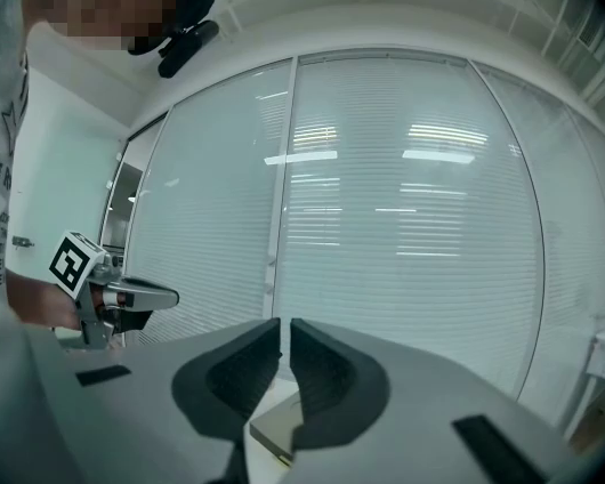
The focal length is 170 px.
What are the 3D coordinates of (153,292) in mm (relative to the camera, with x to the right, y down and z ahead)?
(-205, 74, 185)

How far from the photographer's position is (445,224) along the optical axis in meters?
0.485

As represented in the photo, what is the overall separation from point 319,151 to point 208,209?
0.542 m

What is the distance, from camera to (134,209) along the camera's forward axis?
33.69 inches

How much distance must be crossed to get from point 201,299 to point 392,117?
1.110 meters

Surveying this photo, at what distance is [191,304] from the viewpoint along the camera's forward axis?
0.660 m

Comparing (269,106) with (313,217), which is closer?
(313,217)

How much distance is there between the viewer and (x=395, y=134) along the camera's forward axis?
1.829 feet

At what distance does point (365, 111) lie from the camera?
596 mm

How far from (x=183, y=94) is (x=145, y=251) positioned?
132.9 cm

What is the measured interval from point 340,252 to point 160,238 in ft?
3.024

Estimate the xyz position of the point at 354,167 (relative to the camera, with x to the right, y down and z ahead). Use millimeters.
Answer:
(190, -267, 578)

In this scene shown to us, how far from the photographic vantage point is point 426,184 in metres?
0.513

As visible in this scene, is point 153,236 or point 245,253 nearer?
point 245,253

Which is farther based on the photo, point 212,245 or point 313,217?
point 212,245

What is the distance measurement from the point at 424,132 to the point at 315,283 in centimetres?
71.0

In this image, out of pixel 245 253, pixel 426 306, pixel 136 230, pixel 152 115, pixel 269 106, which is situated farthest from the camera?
pixel 152 115

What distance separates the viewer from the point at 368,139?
579mm

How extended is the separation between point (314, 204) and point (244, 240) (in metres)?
0.297

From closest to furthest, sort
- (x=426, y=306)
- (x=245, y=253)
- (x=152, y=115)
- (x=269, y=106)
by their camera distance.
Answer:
(x=426, y=306) < (x=245, y=253) < (x=269, y=106) < (x=152, y=115)

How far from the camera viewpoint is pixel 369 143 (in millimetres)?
576

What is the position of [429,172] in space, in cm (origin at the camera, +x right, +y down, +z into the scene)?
(45.6, -23.8, 51.4)

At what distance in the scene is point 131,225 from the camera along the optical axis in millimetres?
844
